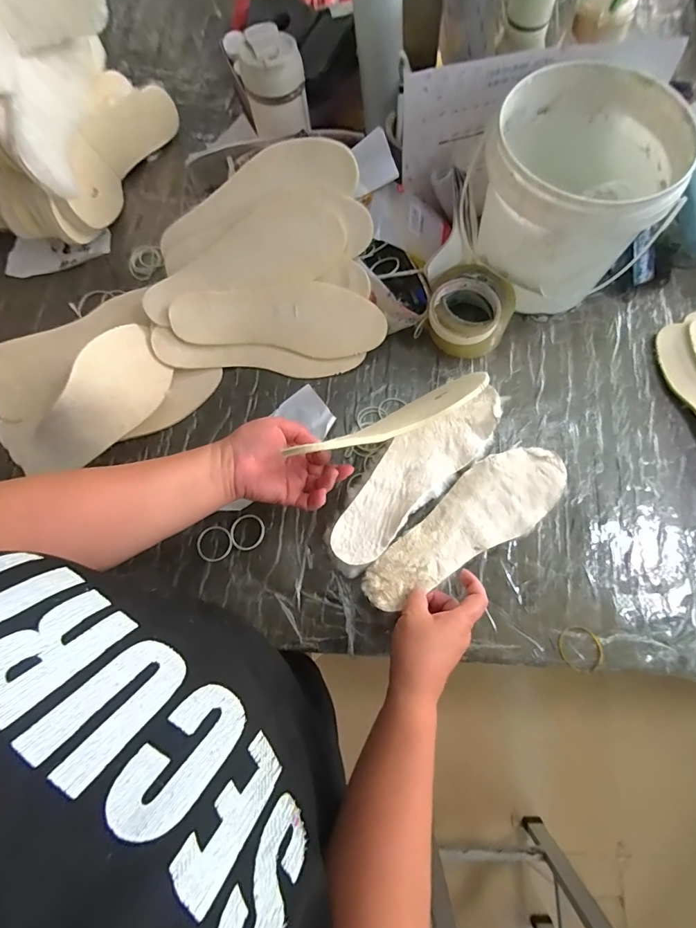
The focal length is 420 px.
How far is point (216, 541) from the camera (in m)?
0.506
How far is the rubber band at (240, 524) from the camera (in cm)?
51.3
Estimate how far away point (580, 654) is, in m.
0.466
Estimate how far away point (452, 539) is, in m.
0.486
